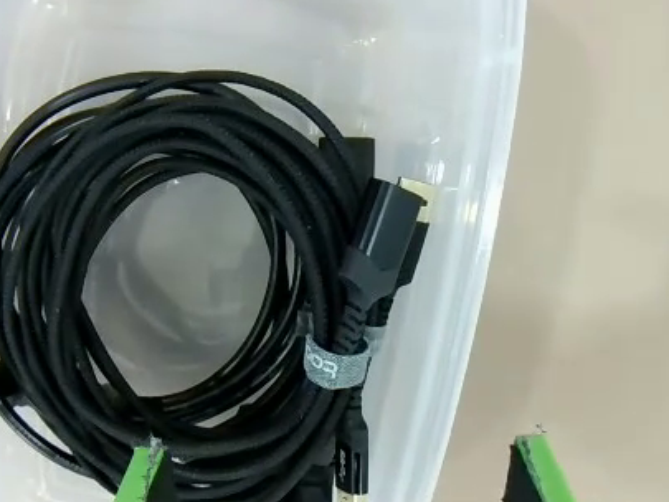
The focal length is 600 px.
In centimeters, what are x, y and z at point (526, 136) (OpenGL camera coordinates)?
(9.3, 5.7, -27.8)

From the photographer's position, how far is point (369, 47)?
25.9cm

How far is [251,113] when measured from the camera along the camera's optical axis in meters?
0.193

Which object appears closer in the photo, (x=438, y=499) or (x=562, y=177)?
(x=562, y=177)

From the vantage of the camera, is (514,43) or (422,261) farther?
(422,261)

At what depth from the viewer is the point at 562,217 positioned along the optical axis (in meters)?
0.287

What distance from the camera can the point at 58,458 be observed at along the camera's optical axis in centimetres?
22.3

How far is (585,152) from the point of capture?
0.925 ft

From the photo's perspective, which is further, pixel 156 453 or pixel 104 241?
pixel 104 241

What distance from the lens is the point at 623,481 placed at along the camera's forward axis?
0.323m

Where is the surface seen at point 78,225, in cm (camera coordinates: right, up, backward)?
(-9.3, 1.0, -20.4)

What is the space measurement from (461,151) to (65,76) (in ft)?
0.583

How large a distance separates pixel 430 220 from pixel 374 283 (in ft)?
0.086

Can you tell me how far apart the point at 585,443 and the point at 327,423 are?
0.198m

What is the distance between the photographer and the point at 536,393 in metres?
0.304

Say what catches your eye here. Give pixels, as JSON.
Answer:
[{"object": "cables", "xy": [172, 345]}, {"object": "pale tie band", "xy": [337, 367]}, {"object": "clear plastic bin", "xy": [469, 129]}]

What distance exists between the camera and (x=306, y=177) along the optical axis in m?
0.188

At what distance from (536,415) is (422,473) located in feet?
0.497
